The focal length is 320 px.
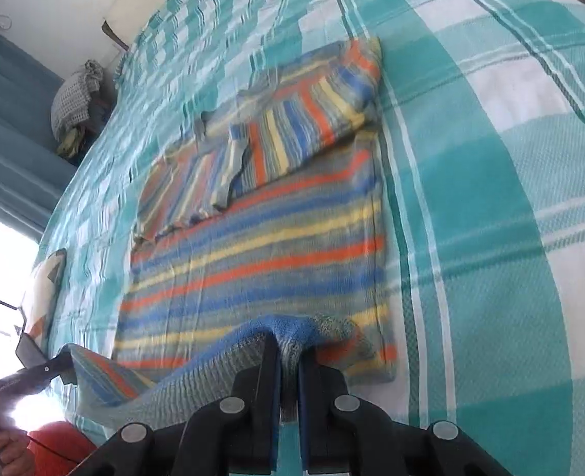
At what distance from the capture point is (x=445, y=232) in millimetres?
190

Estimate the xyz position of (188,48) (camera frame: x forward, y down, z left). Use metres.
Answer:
(1.063, -0.775, 0.412)

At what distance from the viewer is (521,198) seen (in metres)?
0.164

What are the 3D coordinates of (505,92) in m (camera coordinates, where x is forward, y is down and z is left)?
(0.195, -0.122, -0.172)

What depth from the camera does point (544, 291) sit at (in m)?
0.136

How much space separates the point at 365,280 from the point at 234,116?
0.330m

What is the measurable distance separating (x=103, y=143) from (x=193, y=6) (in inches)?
30.08

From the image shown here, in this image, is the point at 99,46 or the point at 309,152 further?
the point at 99,46

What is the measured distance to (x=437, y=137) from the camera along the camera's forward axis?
0.732 ft

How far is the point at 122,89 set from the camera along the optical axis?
65.35 inches

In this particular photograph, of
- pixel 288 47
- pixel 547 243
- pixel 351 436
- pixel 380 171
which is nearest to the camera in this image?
pixel 351 436

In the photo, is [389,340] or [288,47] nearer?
[389,340]

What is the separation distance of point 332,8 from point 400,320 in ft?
1.659

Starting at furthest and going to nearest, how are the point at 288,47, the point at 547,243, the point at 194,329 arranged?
the point at 288,47 > the point at 194,329 > the point at 547,243

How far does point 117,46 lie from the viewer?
5.691 ft

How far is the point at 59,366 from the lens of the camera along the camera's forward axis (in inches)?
11.00

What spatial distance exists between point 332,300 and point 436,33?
0.996ft

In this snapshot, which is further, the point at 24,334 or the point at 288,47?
the point at 24,334

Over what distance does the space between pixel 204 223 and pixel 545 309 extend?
1.095ft

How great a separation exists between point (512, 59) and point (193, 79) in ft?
2.415

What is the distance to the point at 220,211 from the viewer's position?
0.339 metres

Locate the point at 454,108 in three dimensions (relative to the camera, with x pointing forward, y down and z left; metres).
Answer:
(0.221, -0.109, -0.133)

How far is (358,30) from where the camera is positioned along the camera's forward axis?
35.7 centimetres
